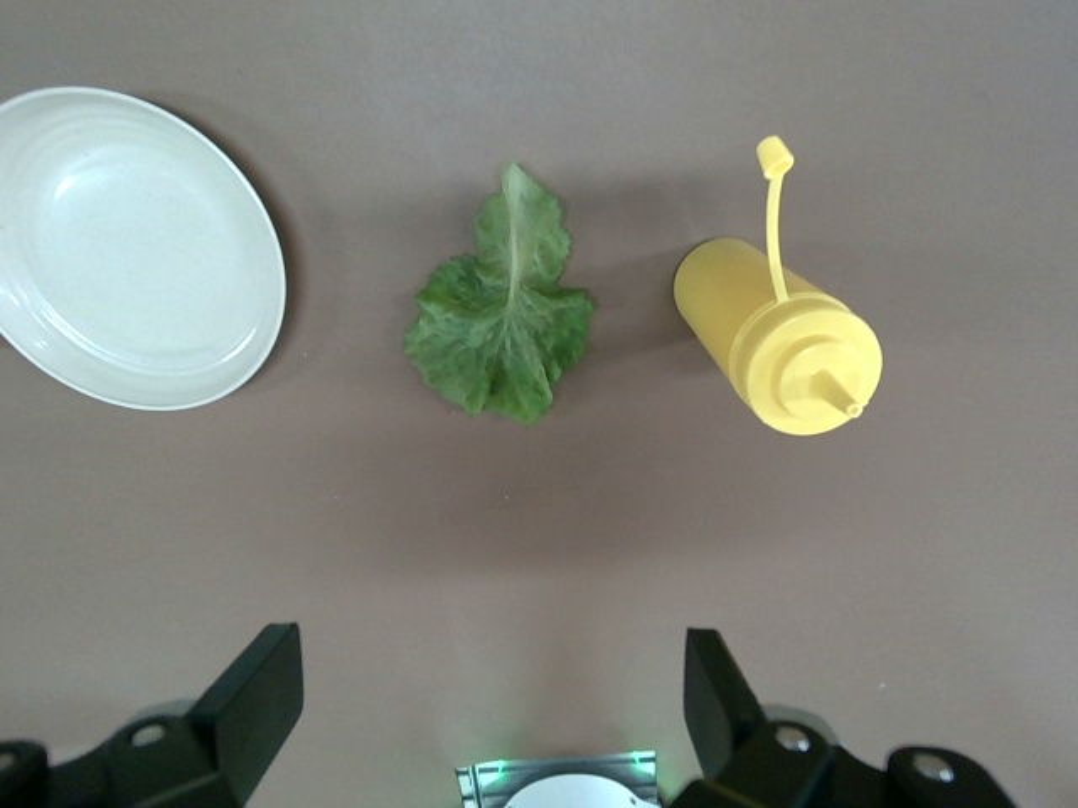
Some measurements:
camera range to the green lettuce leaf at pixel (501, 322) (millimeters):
428
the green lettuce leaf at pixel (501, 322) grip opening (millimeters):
108
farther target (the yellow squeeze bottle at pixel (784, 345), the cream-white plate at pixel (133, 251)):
cream-white plate
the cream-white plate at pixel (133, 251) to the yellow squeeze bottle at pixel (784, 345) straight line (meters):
0.400
